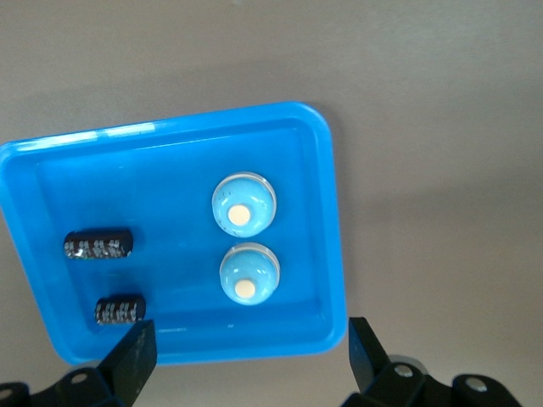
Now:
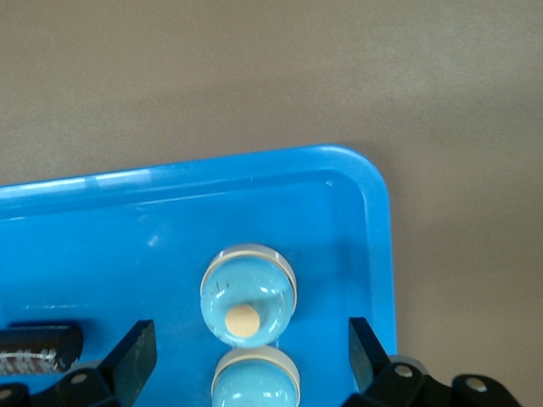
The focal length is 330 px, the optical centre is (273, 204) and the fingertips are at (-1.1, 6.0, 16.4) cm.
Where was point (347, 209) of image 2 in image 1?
[308, 147]
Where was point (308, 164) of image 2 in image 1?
[280, 115]
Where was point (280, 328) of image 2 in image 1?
[264, 223]
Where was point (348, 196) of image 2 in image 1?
[307, 137]
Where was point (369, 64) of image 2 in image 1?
[322, 48]
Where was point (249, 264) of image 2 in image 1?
[244, 182]
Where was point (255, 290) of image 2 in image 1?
[248, 198]
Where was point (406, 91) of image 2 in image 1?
[346, 67]
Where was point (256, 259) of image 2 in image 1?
[249, 180]
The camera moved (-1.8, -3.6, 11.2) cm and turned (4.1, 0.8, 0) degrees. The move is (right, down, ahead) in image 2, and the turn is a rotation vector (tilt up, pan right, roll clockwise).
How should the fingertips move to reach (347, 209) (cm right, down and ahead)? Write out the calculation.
Match in image 1: (308, 147)
Lens distortion: small
Corrected for the turn = (308, 147) rotated by (-4.1, -0.8, 0) degrees = (303, 171)
Parallax in x = 303 - 347 = -44 px
Pixels from centre = 303 - 273 = 30 px
Depth = (focal length * move right - pixels from centre * move ahead) / parallax = (330 * (-1.8) - 30 * 11.2) / (-44) = (-594 - 336) / (-44) = -930 / (-44) = 21.1 cm
Right of the camera = (x - centre x) * depth / focal length = (347 - 273) * 21.1 / 330 = 4.7 cm
Down from the camera = (y - centre y) * depth / focal length = (209 - 204) * 21.1 / 330 = 0.3 cm
Offset = (right, down, depth) - fingertips = (4.7, 0.3, 21.1) - (-1.1, 6.0, 16.4) = (5.8, -5.7, 4.7) cm
Between the fingers? no
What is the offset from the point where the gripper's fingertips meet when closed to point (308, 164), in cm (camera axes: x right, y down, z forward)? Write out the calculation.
Match in image 1: (280, 115)
Lens distortion: small
Corrected for the turn = (280, 115) rotated by (-4.1, -0.8, 0) degrees = (275, 140)
Parallax in x = 275 - 308 = -33 px
Pixels from centre = 275 - 273 = 2 px
Depth = (focal length * move right - pixels from centre * move ahead) / parallax = (330 * (-1.8) - 2 * 11.2) / (-33) = (-594 - 22.4) / (-33) = -616.4 / (-33) = 18.7 cm
Right of the camera = (x - centre x) * depth / focal length = (308 - 273) * 18.7 / 330 = 2.0 cm
Down from the camera = (y - centre y) * depth / focal length = (164 - 204) * 18.7 / 330 = -2.3 cm
Offset = (right, down, depth) - fingertips = (2.0, -2.3, 18.7) - (-1.1, 6.0, 16.4) = (3.1, -8.3, 2.3) cm
Between the fingers? no
